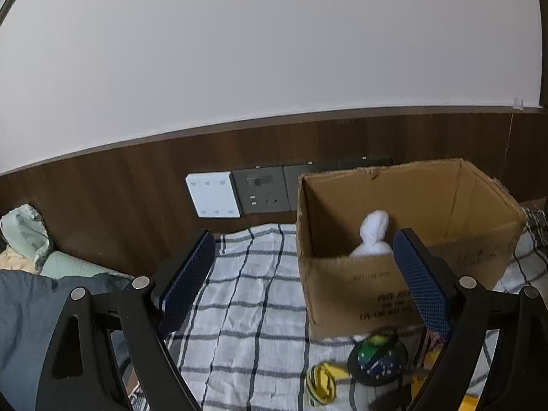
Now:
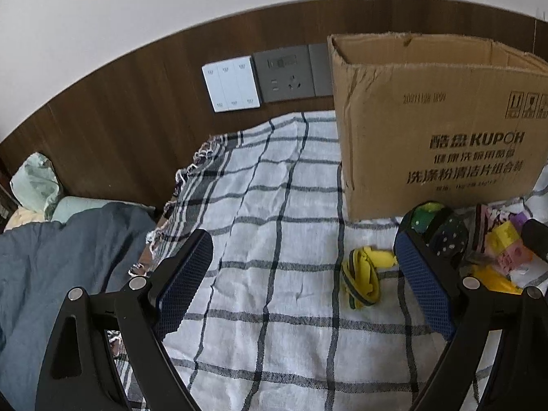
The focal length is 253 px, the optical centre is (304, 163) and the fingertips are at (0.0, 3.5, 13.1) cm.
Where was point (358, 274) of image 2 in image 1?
[318, 383]
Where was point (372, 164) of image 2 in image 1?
[328, 312]
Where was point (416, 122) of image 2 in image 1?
[364, 289]
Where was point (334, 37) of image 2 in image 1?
[304, 176]
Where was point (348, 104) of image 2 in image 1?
[305, 282]
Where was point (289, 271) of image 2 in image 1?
[265, 377]
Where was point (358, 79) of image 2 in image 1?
[313, 269]
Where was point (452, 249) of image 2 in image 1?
[389, 374]
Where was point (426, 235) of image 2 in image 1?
[367, 366]
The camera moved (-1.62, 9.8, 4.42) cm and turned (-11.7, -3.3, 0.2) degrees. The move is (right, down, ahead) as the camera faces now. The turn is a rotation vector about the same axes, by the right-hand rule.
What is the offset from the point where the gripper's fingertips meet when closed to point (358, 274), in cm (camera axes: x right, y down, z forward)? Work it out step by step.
Match in image 1: (318, 383)
Lens distortion: too large to triangulate
Depth ~ 18.7 cm
Right of the camera ~ 4.4 cm
Down from the camera ~ 9.0 cm
From the fingertips = (right, down, depth) - fingertips = (4.4, 9.0, 18.7) - (0.0, 3.5, 13.1) = (4.4, 5.5, 5.6) cm
Is that point where the fingertips would close? no
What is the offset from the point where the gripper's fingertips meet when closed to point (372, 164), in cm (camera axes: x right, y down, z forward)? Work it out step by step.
Match in image 1: (328, 312)
Lens distortion: too large to triangulate
Depth ~ 19.3 cm
Right of the camera = (x - centre x) * depth / focal length = (372 - 304) * 19.3 / 253 = 5.2 cm
Down from the camera = (y - centre y) * depth / focal length = (164 - 163) * 19.3 / 253 = 0.1 cm
From the fingertips = (right, down, depth) - fingertips = (5.2, 0.1, 19.3) - (0.0, 3.5, 13.1) = (5.2, -3.4, 6.2) cm
Is that point where the fingertips would close? no
